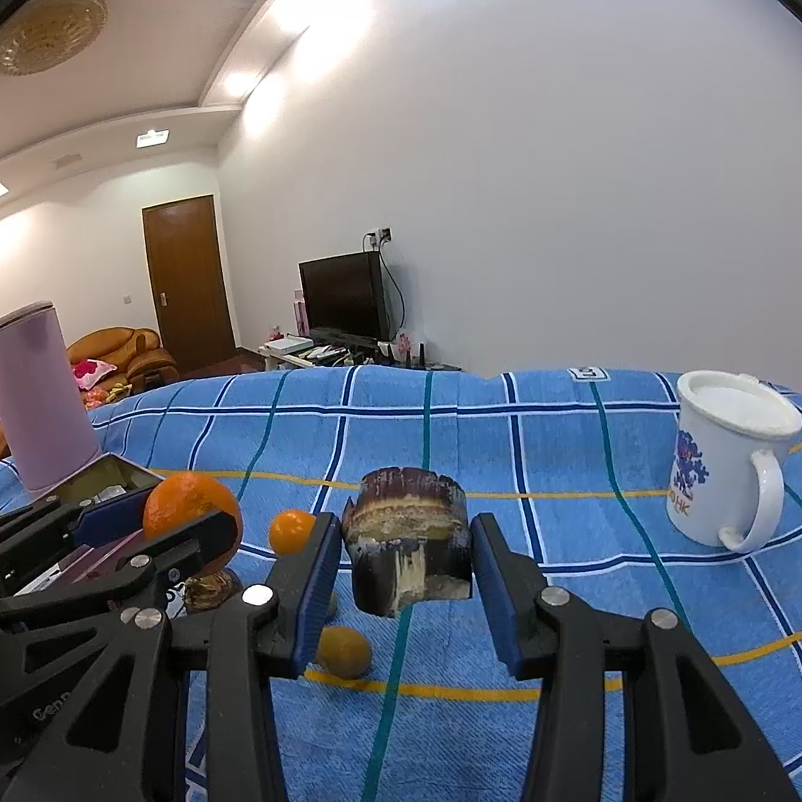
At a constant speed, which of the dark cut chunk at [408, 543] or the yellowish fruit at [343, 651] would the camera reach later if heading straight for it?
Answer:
The yellowish fruit.
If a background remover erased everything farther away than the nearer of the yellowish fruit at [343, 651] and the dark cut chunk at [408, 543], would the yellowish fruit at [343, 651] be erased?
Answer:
Yes.
